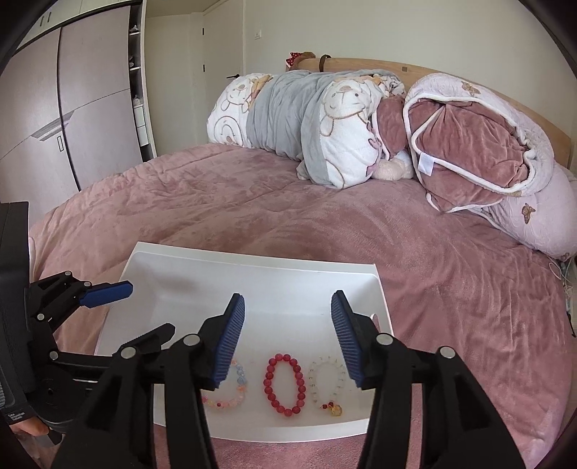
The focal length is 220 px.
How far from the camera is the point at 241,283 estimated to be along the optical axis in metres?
0.251

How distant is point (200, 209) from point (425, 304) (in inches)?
22.45

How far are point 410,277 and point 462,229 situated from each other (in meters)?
0.325

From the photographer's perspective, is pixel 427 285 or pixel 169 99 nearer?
pixel 427 285

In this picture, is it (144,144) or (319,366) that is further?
(144,144)

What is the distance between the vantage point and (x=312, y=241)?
398mm

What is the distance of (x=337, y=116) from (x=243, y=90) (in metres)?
0.673

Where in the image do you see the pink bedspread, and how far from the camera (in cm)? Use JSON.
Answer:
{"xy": [451, 271], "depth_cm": 39.4}

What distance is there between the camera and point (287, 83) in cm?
78.5

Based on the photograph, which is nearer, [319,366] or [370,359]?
[370,359]

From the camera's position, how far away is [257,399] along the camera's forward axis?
21.0cm

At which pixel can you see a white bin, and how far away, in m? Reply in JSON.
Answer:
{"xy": [252, 267], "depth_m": 0.230}

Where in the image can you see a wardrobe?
[72, 108]

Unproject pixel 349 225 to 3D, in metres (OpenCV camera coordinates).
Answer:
(0.124, -0.029, 0.437)

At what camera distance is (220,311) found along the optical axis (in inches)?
11.21

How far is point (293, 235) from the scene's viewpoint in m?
0.412

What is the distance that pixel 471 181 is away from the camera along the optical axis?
18.98 inches

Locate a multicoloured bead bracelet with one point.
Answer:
(231, 391)

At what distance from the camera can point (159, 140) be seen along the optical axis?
2.089 metres

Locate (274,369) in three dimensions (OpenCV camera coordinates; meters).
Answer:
(-0.017, 0.160, 0.240)

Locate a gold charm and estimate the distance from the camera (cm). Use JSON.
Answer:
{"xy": [336, 410], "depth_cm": 20.6}

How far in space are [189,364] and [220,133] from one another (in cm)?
115.2

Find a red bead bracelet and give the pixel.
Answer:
(285, 384)
